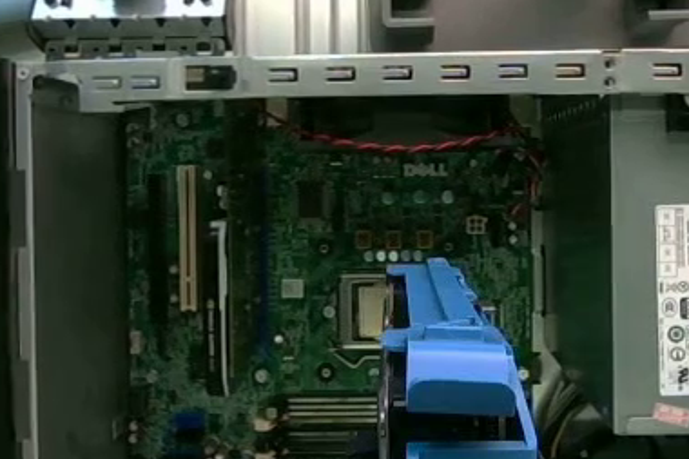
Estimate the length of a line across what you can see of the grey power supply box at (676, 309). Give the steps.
Real size ≈ 13.2 cm
Edges: (672, 104), (679, 432)
Size in the image = √((679 - 672)² + (432 - 104)²) = 328 px
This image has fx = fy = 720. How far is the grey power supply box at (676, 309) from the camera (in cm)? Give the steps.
Depth = focal length × real size / size in the image = 720 × 13.2 / 328 = 29.0 cm
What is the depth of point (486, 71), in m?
0.274
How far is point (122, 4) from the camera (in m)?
0.316
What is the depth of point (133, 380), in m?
0.430
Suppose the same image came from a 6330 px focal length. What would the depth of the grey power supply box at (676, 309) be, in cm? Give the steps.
Depth = focal length × real size / size in the image = 6330 × 13.2 / 328 = 254.7 cm
